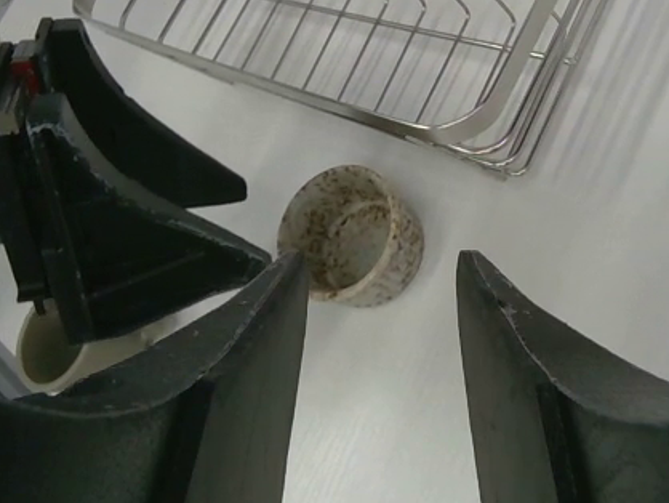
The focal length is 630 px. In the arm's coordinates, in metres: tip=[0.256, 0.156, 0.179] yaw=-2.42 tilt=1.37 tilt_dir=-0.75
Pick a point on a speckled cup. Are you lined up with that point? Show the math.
Speckled cup: at (349, 221)
Spot straight below the gripper: (551, 376)
Offset right in the image ≈ -0.104 m
Offset up in the image ≈ 0.093 m
Image right, in the arm's axes = (cos(yaw), sin(yaw)) = (cos(-2.42), sin(-2.42)) = (-0.751, -0.661)
Image up, in the arm's axes = (-sin(yaw), cos(yaw)) = (0.661, -0.751)
Move = offset right × image right + offset up × image up = -0.104 × (-0.751, -0.661) + 0.093 × (0.661, -0.751) = (0.140, -0.001) m
Target = tip + move = (0.256, 0.156) + (0.140, -0.001) = (0.396, 0.155) m
Distance to move = √(0.140² + (-0.001)²) = 0.140 m
Lined up (within 0.02 m)? 0.140 ≥ 0.02, so no
